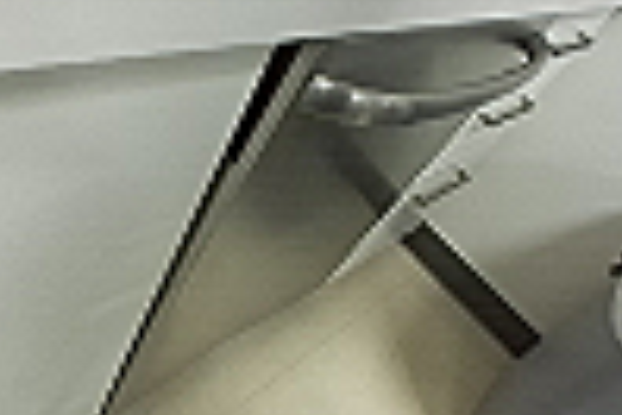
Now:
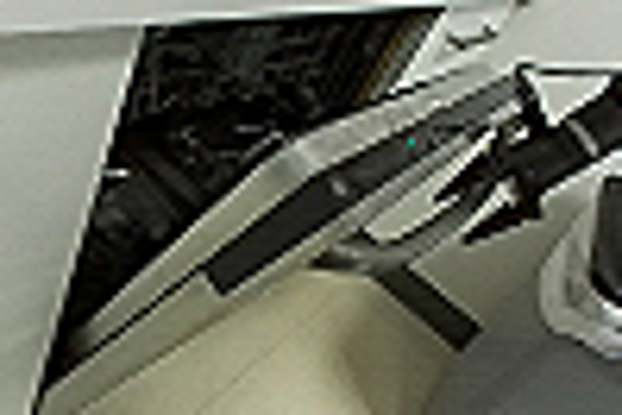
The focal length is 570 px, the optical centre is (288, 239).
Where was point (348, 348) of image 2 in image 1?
[405, 345]
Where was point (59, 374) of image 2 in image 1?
[145, 342]
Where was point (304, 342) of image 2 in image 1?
[362, 334]
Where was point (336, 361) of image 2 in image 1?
[392, 356]
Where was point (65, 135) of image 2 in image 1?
[184, 119]
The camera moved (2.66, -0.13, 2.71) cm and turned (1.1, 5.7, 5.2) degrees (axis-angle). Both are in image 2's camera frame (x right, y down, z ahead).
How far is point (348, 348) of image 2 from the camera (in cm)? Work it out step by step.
In image 1: (405, 345)
Lens distortion: small
Without the rotation = (405, 345) rotated by (-1.1, -5.7, -5.2) degrees = (357, 346)
Parallax in x = 357 - 348 = 9 px, too small to triangulate
Depth ≈ 146.6 cm
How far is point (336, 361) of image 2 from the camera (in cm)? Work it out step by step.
In image 1: (392, 356)
Lens distortion: small
Without the rotation = (392, 356) rotated by (-1.1, -5.7, -5.2) degrees = (345, 358)
Parallax in x = 345 - 336 = 9 px, too small to triangulate
Depth ≈ 141.6 cm
